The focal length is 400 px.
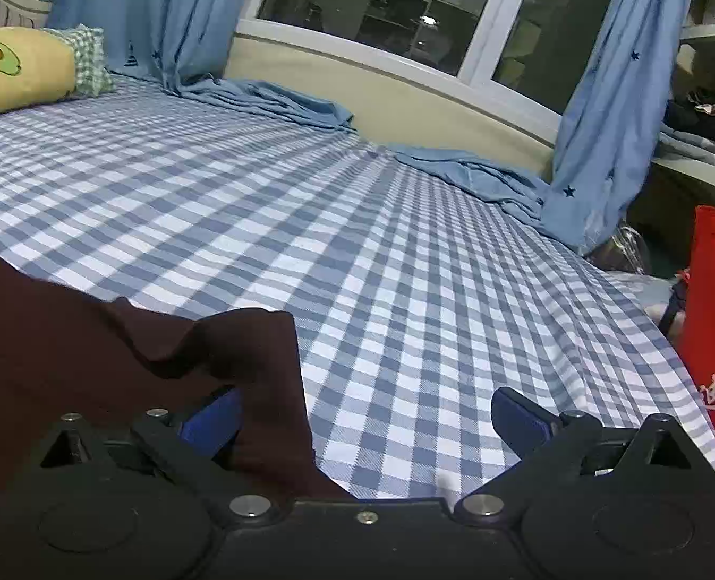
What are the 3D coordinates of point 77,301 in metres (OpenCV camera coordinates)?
(-0.174, 0.006, 0.202)

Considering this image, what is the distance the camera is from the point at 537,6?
102.5 cm

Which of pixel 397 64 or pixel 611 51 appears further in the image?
pixel 397 64

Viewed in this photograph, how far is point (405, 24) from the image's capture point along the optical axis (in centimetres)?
117.0

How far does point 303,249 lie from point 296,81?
1.061 meters

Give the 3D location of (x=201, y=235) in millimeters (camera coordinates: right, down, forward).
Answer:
(-146, -51, 349)

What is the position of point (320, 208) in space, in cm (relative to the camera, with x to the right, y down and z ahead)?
(-4.9, -10.6, 51.0)

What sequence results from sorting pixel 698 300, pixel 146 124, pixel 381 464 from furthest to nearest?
pixel 146 124, pixel 698 300, pixel 381 464

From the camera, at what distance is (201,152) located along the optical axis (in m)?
0.569

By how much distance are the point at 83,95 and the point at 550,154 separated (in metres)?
1.401

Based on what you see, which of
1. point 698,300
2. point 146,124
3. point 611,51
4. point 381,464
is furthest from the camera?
point 611,51

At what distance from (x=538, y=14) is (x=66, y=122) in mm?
1439

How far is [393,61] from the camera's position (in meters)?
1.150

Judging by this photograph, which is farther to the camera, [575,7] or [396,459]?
[575,7]

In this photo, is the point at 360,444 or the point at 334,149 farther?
the point at 334,149

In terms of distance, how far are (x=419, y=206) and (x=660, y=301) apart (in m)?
0.524

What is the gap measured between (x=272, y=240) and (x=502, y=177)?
2.929ft

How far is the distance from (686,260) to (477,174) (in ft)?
2.361

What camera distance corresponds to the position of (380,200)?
0.640 metres

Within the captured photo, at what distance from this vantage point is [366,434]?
21.2 centimetres

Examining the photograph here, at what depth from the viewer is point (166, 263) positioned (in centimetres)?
29.0

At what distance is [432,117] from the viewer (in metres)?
1.203

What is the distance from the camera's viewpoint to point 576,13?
1003 millimetres
